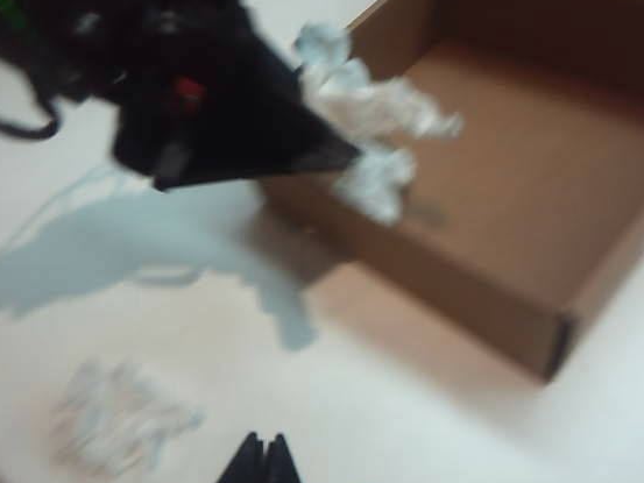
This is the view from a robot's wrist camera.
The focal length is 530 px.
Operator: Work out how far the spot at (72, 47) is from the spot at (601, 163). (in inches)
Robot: I get 10.5 in.
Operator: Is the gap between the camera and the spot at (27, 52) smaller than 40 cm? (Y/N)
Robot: Y
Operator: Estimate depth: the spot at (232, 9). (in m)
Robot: Estimated at 0.171 m.
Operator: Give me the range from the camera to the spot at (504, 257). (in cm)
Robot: Approximately 27.7 cm.
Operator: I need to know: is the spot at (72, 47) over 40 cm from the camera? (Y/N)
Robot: N
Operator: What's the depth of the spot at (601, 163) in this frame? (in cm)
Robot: The camera is 29.7 cm from the spot at (601, 163).
